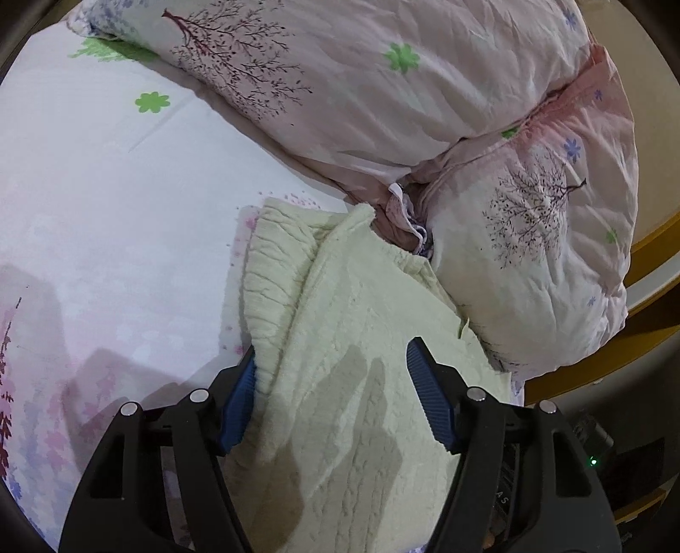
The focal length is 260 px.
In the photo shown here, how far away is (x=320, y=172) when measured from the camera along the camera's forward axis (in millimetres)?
204

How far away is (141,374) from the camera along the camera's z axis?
0.244 ft

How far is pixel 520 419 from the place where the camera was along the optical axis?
0.203 feet

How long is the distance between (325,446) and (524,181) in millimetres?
260

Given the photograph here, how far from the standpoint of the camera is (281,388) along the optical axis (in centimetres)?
9.5

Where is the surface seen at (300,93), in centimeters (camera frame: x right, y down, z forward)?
(-2.5, -11.7, 13.7)

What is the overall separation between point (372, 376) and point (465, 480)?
9.3cm

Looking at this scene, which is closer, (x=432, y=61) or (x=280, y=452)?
(x=280, y=452)

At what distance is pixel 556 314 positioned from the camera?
25.3 cm

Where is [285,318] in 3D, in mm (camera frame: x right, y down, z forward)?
(-24, 18, 113)

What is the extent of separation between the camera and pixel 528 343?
295mm

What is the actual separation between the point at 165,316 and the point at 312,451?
8.4 cm

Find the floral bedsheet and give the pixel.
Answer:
[106,220]

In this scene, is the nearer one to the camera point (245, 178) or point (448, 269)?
point (245, 178)

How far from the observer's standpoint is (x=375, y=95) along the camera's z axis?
0.14 metres

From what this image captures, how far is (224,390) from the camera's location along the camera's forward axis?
77 mm

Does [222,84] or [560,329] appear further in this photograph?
[560,329]

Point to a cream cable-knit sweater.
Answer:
[357,341]

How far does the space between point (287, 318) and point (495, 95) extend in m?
0.22
